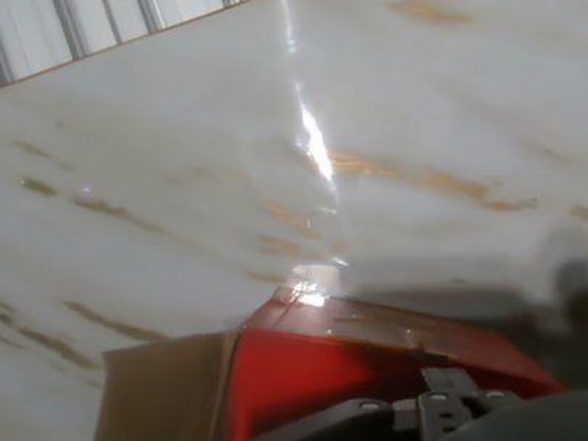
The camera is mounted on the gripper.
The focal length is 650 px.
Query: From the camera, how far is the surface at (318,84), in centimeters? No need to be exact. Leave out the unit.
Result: 37
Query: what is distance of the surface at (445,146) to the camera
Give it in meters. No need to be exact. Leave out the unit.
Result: 0.36
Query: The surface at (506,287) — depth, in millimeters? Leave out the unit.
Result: 359
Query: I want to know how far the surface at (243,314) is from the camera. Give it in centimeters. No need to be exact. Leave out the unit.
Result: 37
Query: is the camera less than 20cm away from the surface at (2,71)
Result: no
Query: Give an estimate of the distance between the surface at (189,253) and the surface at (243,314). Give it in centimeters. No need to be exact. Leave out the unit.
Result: 5
